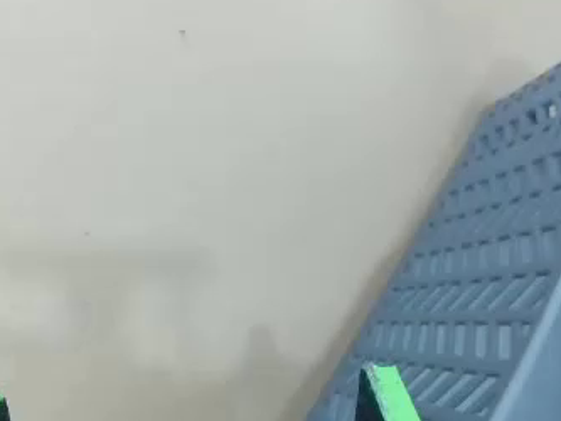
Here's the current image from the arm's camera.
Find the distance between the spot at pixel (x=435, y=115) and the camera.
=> about 0.297 metres
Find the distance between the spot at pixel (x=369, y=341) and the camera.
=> about 0.251 metres
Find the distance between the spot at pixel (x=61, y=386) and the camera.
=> about 0.226 metres
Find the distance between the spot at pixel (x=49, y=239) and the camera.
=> about 0.234 metres
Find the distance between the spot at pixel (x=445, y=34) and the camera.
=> about 0.307 metres
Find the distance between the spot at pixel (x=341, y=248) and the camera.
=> about 0.270 metres
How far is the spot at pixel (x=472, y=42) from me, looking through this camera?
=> about 0.312 metres
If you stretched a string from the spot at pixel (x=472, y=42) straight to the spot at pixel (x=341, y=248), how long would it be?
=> about 0.137 metres
